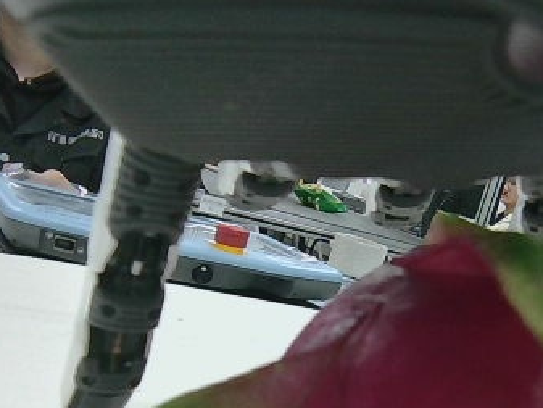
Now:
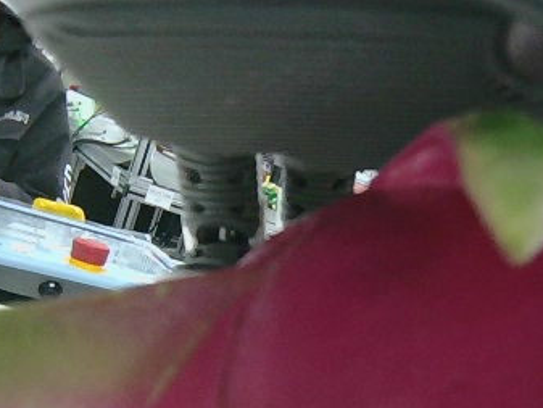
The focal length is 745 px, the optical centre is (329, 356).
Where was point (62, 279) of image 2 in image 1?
[212, 263]
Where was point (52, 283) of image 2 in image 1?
[204, 266]
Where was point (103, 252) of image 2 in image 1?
[244, 235]
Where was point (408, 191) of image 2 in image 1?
moved
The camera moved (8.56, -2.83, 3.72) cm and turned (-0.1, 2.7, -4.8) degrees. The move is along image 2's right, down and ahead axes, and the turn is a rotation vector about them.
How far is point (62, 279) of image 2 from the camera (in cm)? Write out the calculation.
Same point in image 1: (212, 263)
Lens distortion: small
Corrected for the turn = (212, 263) rotated by (0.1, -2.7, 4.8) degrees = (184, 250)
Disparity in x = 184 - 62 = 122 px
Pixels from centre = 184 - 329 = -145 px
Depth = (focal length · move right - pixels from centre · move ahead) / disparity = (745 · 8.56 - (-145) · 3.72) / 122 = (6377.2 - (-539.4)) / 122 = 6916.6 / 122 = 56.7 cm
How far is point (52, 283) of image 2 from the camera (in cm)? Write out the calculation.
Same point in image 1: (204, 266)
Lens distortion: small
Corrected for the turn = (204, 266) rotated by (0.1, -2.7, 4.8) degrees = (176, 252)
Disparity in x = 176 - 52 = 124 px
Pixels from centre = 176 - 329 = -153 px
Depth = (focal length · move right - pixels from centre · move ahead) / disparity = (745 · 8.56 - (-153) · 3.72) / 124 = (6377.2 - (-569.16)) / 124 = 6946.36 / 124 = 56.0 cm
